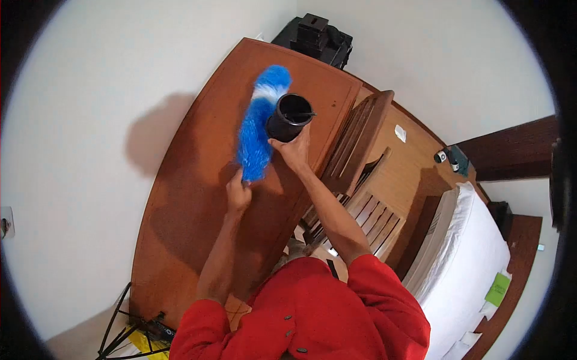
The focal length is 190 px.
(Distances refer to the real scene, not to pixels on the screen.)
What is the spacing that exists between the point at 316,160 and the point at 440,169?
157.9 cm

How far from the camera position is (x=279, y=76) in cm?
53.7

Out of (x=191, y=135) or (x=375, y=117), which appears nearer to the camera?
(x=375, y=117)

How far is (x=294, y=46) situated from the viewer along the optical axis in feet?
2.85

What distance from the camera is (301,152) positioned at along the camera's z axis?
44.2 centimetres

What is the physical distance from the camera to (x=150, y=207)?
66.2 cm

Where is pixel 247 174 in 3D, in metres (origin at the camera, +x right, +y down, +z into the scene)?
(-0.101, -0.034, 0.544)

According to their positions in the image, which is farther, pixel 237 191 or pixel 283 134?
pixel 237 191

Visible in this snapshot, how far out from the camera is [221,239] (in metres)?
0.45

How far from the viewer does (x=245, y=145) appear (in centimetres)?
53.9

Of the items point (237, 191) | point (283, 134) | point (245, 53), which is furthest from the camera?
point (245, 53)

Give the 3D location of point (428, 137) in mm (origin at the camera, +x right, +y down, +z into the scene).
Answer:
(1445, -481, 1361)

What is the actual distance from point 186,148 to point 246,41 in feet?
1.81

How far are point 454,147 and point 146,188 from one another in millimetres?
2544

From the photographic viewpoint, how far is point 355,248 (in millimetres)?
393

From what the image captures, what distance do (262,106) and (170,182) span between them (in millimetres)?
486

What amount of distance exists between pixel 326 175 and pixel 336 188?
0.08m

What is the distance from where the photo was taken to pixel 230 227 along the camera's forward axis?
0.47m

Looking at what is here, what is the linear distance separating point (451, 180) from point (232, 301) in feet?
6.92

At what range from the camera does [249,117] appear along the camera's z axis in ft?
1.79

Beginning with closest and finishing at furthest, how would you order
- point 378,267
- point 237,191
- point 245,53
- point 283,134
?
point 378,267, point 283,134, point 237,191, point 245,53

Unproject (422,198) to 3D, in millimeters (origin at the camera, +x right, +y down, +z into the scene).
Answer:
(1272, 112, 1324)

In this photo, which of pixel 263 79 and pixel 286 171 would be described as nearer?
pixel 263 79
